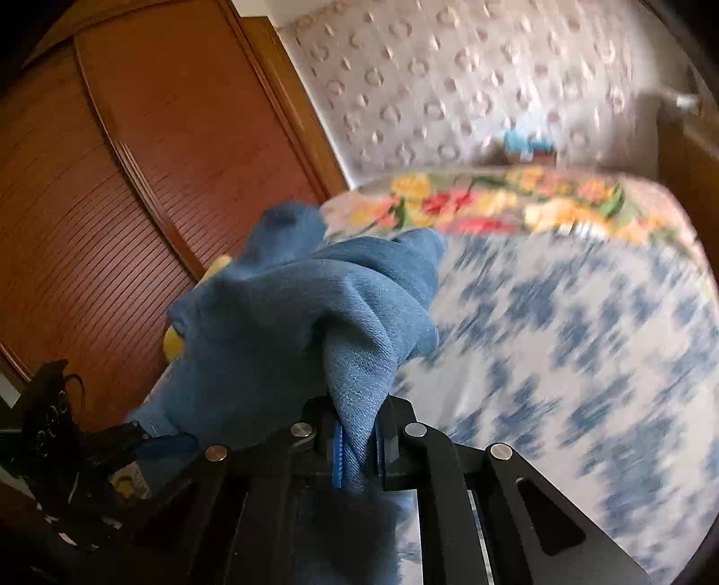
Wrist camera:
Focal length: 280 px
What is the distance between the camera and the point at 503,198? 83.5 cm
Give me the range from the camera to the point at 234,475. 5.9 cm
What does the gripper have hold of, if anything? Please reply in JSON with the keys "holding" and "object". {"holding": true, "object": "blue cloth"}
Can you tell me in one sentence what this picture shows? A black two-fingered gripper pinches a piece of blue fabric beside a bed with a blue-and-white patterned sheet, with a brightly flowered cloth at the far end and brown wooden paneled furniture on the left.
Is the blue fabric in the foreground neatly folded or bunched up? Bunched up
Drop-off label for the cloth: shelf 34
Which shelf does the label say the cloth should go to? Shelf 34
camera to the bright flowered cover near 517,203 distance pls 79.1 cm
